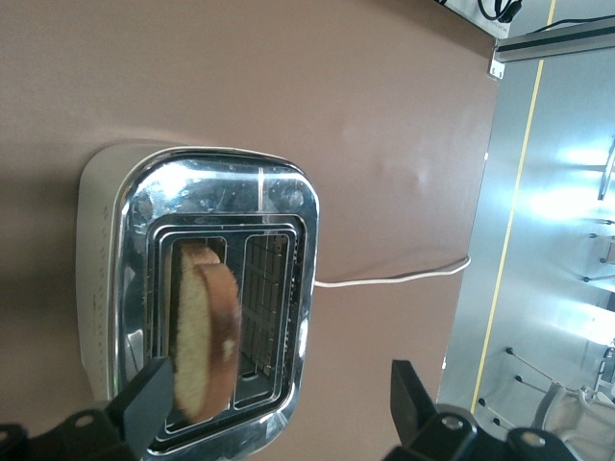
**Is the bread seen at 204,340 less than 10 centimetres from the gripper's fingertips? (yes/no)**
yes

